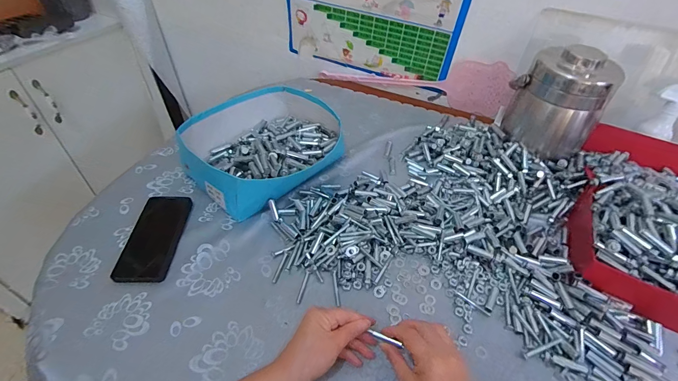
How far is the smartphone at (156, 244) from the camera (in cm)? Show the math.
Edges: (177, 196), (134, 282)
True size across the line of sight ≈ 15.8 cm
Size in the image = √((177 − 134)² + (282 − 196)²) = 96 px
Focal length ≈ 330 px
Distance from the camera = focal length × true size ÷ size in the image = 330 × 15.8 ÷ 96 = 54.3 cm
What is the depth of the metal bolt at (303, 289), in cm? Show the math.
Edges: (309, 269), (297, 304)
True size across the line of sight ≈ 5.5 cm
Size in the image = √((309 − 297)² + (304 − 269)²) = 37 px
Distance from the camera = focal length × true size ÷ size in the image = 330 × 5.5 ÷ 37 = 49.1 cm
